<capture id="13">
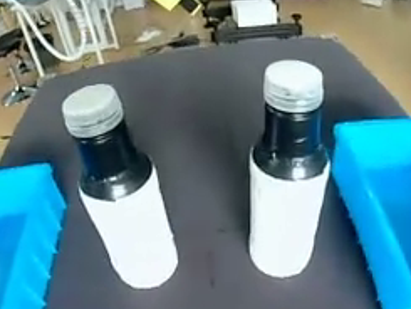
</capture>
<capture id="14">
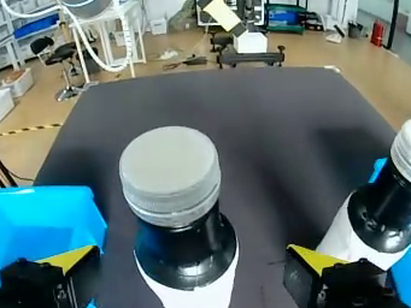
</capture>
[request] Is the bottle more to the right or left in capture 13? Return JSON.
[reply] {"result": "left"}
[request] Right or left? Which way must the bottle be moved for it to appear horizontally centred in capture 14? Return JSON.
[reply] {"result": "left"}
